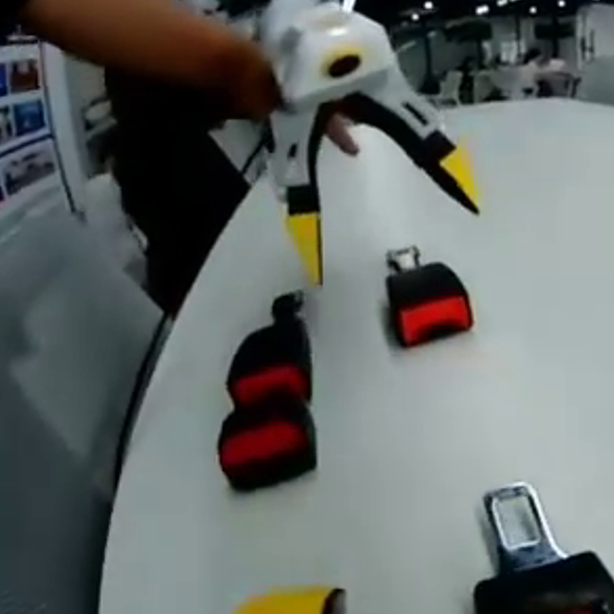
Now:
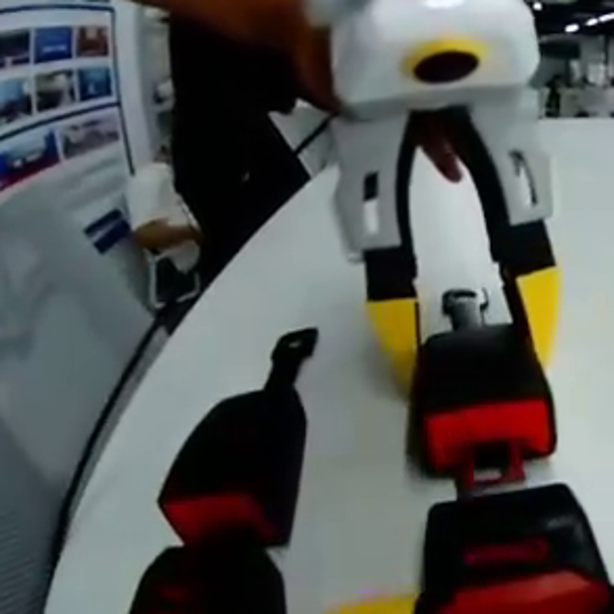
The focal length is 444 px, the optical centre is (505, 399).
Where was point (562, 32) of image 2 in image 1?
[473, 14]
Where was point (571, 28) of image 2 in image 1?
[481, 9]
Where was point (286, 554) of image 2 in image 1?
[313, 409]
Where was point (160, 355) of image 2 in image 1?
[169, 336]
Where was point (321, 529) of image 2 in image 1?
[334, 391]
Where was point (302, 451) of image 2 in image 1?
[312, 357]
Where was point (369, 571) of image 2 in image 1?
[368, 404]
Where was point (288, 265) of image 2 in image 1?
[261, 254]
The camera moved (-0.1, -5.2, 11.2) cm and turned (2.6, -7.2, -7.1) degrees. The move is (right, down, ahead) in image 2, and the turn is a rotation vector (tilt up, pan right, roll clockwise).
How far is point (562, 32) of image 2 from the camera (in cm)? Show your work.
Match in image 1: (473, 14)
Lens distortion: too large to triangulate
Estimated depth ≈ 464.6 cm
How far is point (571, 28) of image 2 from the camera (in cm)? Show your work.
Match in image 1: (481, 9)
Lens distortion: too large to triangulate
Estimated depth ≈ 459.7 cm
